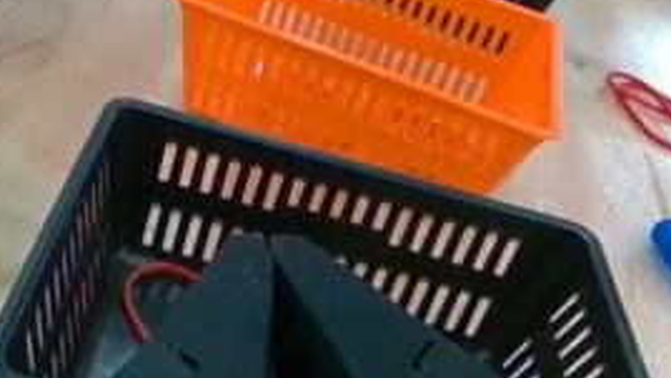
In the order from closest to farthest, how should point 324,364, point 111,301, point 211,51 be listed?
1. point 324,364
2. point 111,301
3. point 211,51

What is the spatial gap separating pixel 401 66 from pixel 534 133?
0.394 ft

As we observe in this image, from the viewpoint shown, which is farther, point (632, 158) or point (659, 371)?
point (632, 158)

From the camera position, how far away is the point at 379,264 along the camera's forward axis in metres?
0.27

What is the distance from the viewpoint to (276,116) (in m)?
0.33

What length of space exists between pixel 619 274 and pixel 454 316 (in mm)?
105

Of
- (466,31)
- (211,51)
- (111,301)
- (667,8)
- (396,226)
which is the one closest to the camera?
(111,301)

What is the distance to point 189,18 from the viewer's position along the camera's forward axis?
1.012 feet

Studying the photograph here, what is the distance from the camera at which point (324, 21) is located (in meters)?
0.41

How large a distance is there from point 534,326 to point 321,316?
199mm

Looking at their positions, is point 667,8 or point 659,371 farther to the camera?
point 667,8

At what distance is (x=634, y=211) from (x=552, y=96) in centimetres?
9.4

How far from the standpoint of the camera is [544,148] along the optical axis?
0.42m

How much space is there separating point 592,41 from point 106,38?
0.32 m

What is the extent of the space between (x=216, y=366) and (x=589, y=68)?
47.4 cm

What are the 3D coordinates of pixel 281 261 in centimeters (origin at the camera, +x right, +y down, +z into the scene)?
(-0.7, 0.8, 9.6)

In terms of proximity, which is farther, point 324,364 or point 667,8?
point 667,8

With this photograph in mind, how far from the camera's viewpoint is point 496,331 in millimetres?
281

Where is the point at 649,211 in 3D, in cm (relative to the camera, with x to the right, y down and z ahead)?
(14.0, 0.9, 40.1)

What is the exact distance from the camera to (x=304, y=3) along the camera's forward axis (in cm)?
40.2

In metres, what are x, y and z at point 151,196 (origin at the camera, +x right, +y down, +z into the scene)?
(-0.059, 0.003, 0.257)

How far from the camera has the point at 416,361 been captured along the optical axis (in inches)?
2.89

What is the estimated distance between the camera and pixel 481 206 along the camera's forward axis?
0.26 metres
